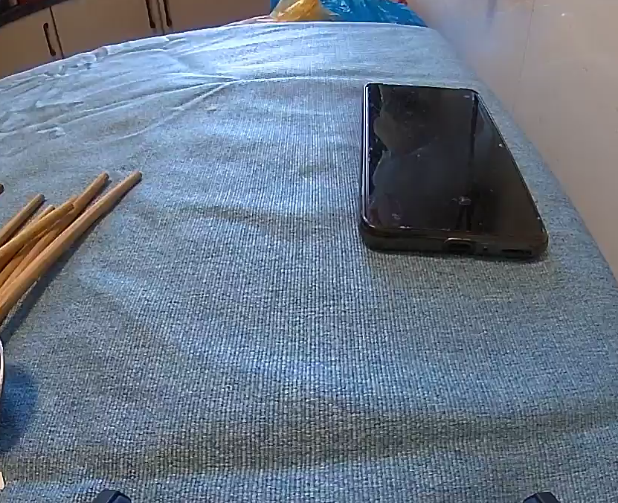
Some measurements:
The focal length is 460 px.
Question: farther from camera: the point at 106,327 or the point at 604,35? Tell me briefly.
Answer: The point at 604,35, I'd say.

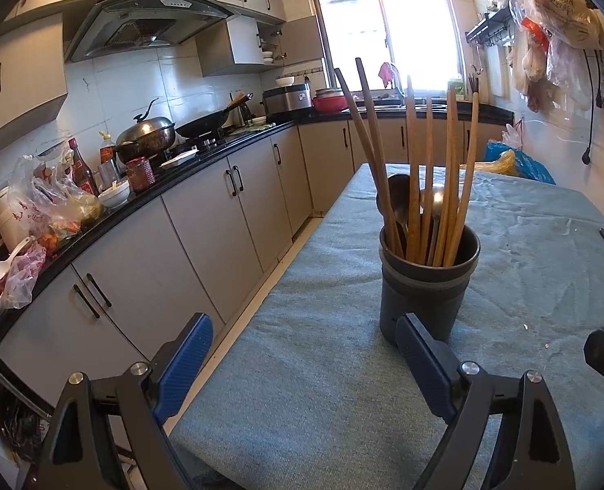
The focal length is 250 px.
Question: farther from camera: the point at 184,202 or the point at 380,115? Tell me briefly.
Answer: The point at 380,115, I'd say.

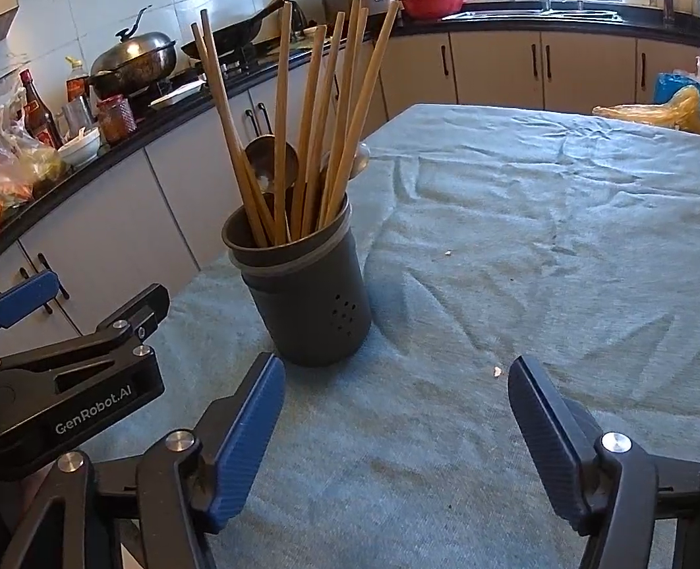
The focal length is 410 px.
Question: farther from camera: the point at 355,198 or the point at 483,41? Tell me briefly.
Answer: The point at 483,41, I'd say.

